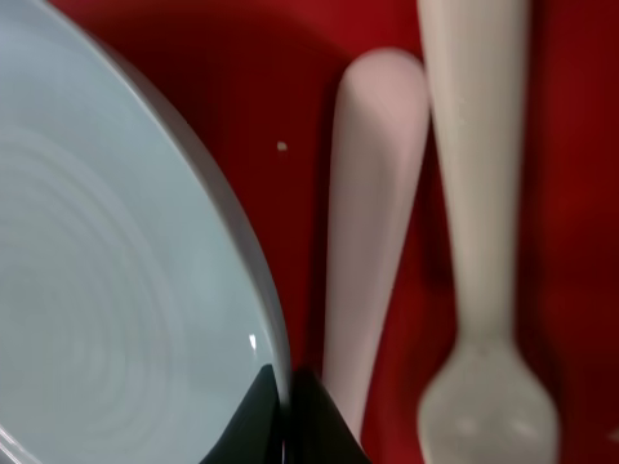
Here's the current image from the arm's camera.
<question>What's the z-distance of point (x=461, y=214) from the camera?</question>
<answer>It's 8.9 cm away.</answer>
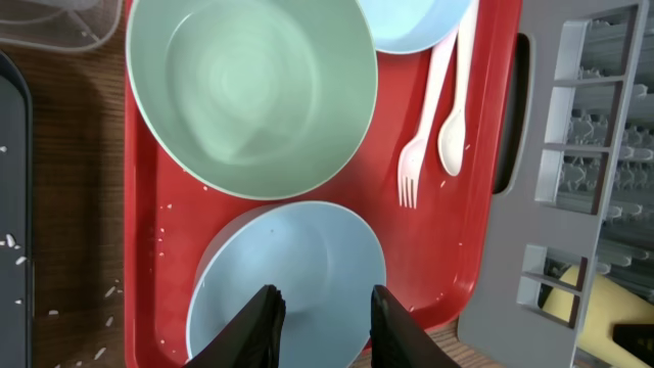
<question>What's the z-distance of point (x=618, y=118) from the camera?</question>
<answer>It's 24.2 cm away.</answer>
